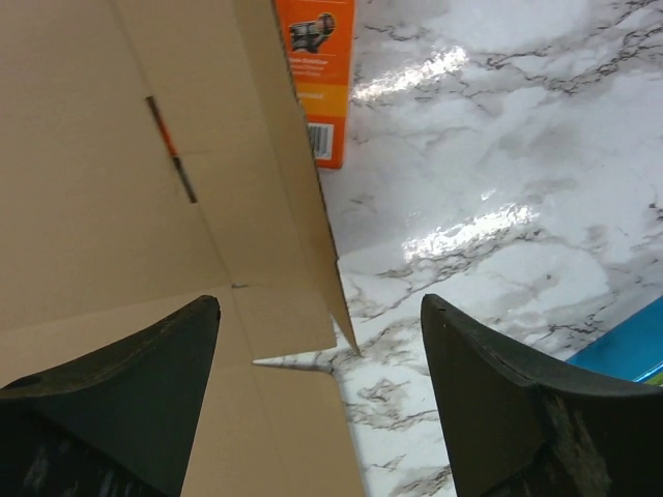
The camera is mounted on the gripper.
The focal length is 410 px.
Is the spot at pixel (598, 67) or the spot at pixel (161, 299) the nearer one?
the spot at pixel (598, 67)

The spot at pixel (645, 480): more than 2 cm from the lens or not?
yep

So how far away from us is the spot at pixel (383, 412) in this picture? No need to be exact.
29 cm

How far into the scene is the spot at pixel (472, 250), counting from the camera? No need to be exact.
25 cm

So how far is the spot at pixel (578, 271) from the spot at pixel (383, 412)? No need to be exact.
16 cm

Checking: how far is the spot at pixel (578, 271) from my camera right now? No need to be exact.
25 cm

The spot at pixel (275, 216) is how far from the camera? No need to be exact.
23 cm

